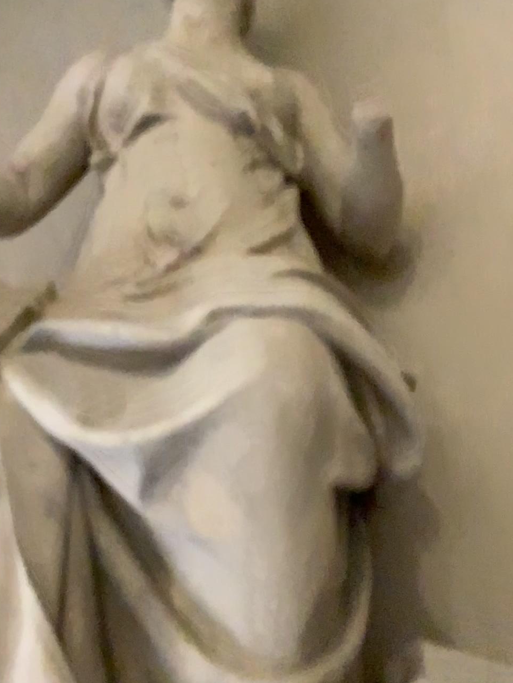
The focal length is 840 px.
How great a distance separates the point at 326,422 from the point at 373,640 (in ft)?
3.17

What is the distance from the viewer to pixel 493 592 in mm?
2269

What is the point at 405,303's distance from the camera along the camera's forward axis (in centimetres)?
270

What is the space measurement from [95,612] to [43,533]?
19 cm

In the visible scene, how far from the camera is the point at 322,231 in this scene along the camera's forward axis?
8.99ft

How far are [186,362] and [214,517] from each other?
0.95ft

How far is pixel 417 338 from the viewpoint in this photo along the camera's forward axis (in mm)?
2636

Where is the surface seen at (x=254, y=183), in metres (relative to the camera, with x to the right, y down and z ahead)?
(-0.01, -0.43, 2.30)

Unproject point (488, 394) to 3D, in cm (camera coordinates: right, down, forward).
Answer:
(68, 16, 246)

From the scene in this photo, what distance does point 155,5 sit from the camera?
11.3 feet

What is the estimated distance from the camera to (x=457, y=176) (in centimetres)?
275

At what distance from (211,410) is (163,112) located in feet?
4.22

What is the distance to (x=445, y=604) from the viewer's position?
233 centimetres

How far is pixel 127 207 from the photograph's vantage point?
2.26 metres

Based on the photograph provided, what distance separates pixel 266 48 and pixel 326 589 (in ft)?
7.88

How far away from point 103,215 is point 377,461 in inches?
43.8

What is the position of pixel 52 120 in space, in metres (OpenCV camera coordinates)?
(-0.61, -0.66, 2.51)

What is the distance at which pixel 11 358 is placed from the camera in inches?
64.1
